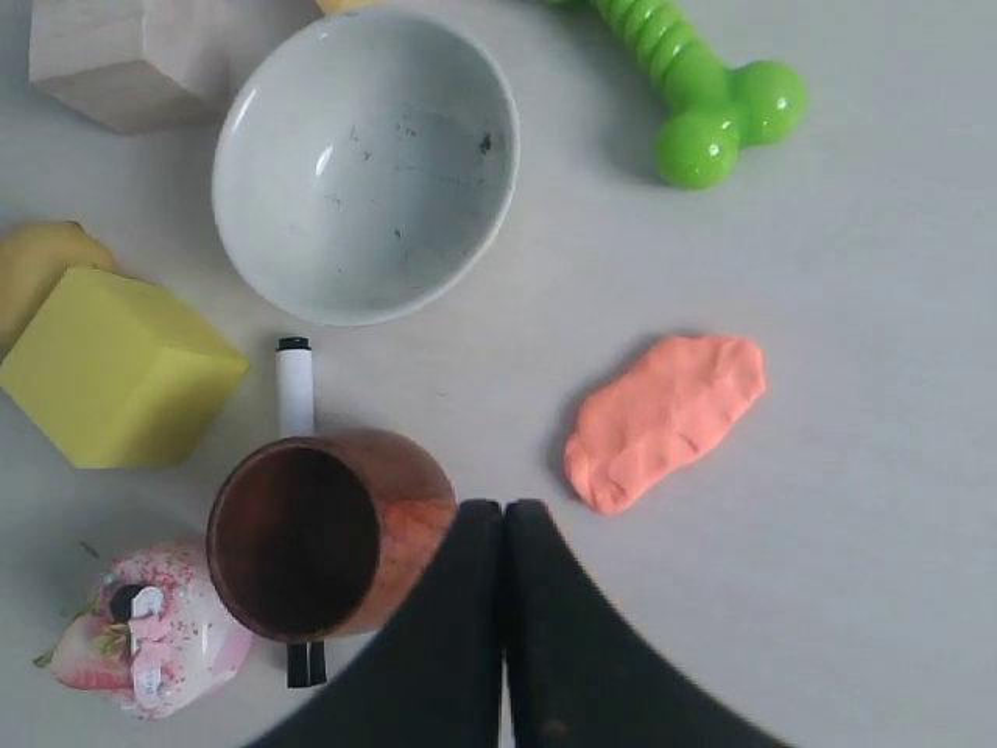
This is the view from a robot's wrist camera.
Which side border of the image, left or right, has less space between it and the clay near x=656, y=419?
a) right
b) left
a
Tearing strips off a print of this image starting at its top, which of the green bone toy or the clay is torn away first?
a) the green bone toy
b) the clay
a
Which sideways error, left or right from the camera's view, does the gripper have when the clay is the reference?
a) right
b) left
b
